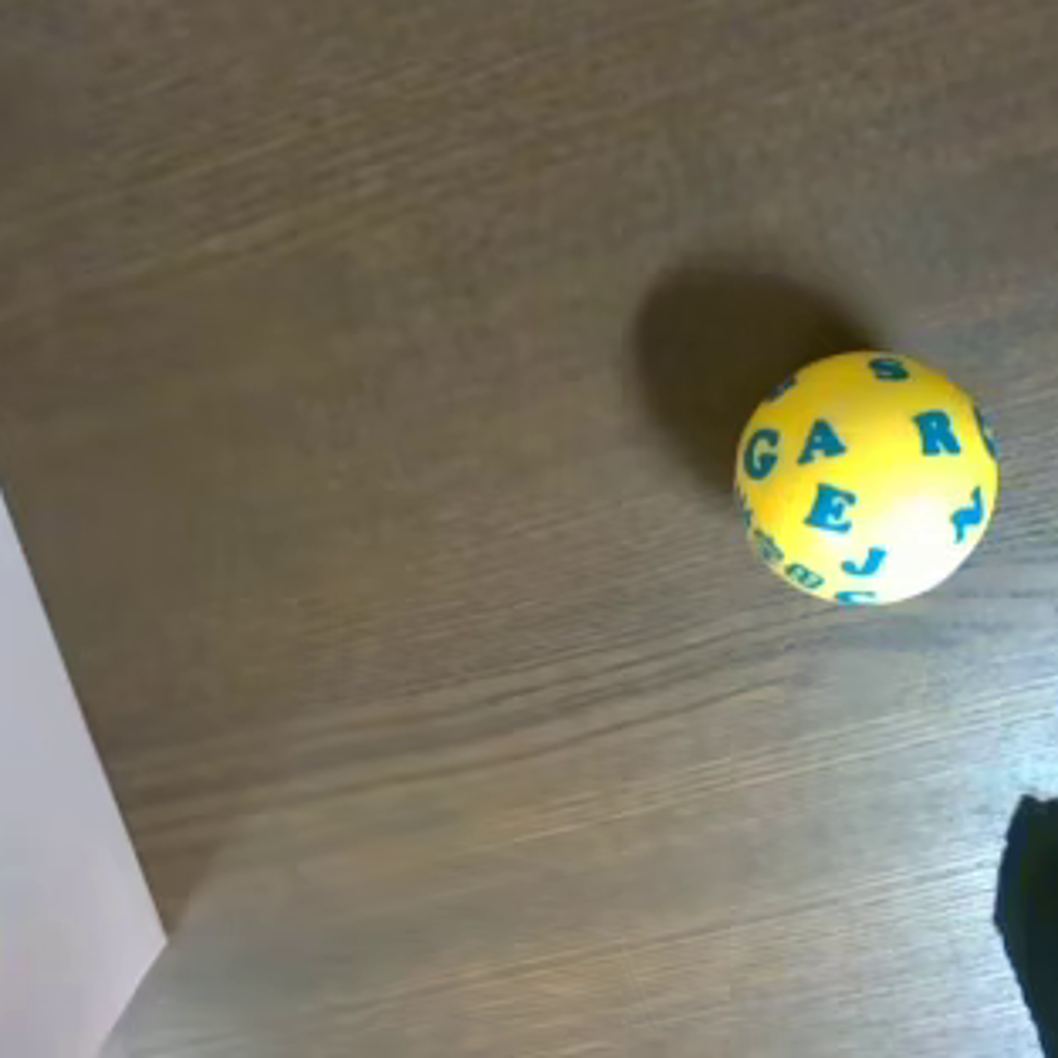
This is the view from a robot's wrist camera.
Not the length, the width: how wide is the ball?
6.2 cm
